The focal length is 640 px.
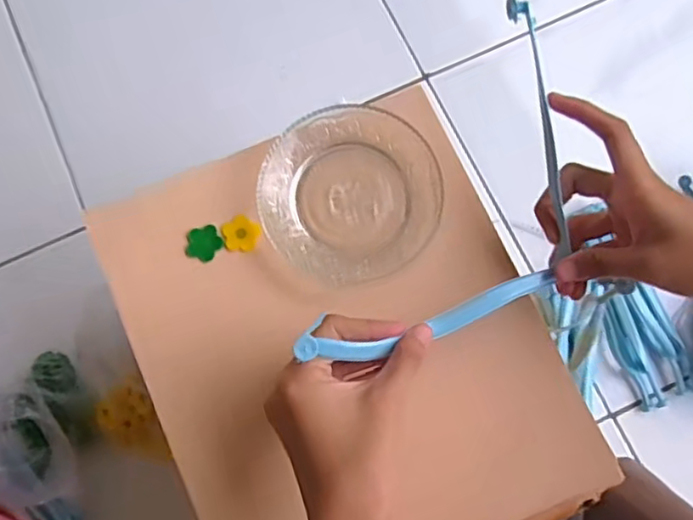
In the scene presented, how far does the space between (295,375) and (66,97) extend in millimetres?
531

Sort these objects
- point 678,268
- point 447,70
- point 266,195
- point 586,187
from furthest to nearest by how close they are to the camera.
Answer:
1. point 447,70
2. point 266,195
3. point 586,187
4. point 678,268

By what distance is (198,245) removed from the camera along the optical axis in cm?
41.0

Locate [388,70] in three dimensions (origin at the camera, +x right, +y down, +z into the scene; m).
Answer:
(0.048, -0.214, 0.708)

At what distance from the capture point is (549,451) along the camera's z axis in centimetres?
38.8

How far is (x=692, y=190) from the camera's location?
0.63 meters

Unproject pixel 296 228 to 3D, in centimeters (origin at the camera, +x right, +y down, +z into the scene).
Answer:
(-3.1, -2.0, 40.6)

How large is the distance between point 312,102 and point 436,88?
14.4 cm

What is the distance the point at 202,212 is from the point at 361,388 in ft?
0.55

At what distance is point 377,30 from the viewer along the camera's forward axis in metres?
0.71

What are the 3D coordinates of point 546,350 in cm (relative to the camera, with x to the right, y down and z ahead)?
(12.3, 5.5, 39.1)

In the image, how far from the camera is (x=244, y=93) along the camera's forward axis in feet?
2.41

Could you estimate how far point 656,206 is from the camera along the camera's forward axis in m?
0.33

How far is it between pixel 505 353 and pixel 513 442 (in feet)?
0.18

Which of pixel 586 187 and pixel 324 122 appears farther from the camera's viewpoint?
pixel 324 122

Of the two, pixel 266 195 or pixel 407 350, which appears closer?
pixel 407 350

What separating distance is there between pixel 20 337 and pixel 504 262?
1.589 feet

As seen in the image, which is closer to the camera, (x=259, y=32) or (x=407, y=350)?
(x=407, y=350)

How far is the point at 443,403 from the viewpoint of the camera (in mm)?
409

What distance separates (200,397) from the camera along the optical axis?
0.40m

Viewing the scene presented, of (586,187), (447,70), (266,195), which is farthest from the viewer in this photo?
(447,70)

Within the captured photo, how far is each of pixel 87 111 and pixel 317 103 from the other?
257 mm

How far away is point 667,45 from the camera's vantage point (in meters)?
0.75
